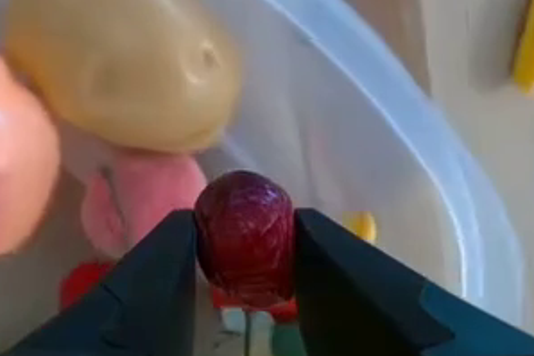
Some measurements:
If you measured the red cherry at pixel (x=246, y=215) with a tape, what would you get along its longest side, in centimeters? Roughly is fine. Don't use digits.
two centimetres

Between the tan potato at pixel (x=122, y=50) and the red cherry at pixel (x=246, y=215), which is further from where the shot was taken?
the tan potato

